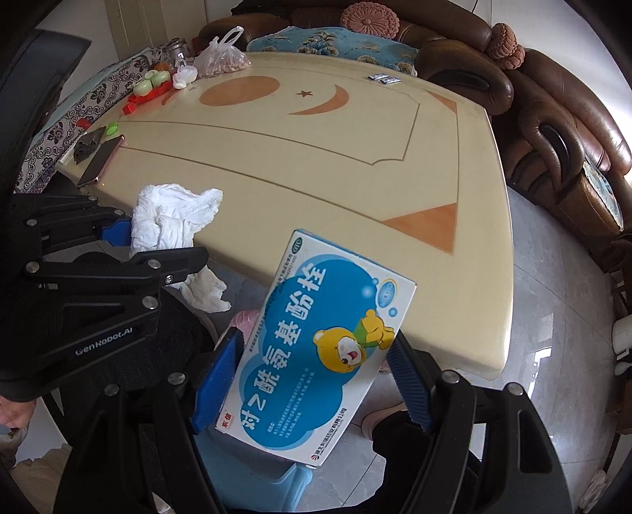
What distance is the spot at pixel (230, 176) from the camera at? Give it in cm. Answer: 32.1 cm
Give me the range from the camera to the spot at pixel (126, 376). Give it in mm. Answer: 223 mm
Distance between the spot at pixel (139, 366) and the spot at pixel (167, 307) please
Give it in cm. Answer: 11.5 cm
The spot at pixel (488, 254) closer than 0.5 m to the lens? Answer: yes
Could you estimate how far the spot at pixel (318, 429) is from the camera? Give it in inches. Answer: 3.8 in
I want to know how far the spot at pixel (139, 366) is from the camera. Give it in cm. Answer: 25.6 cm
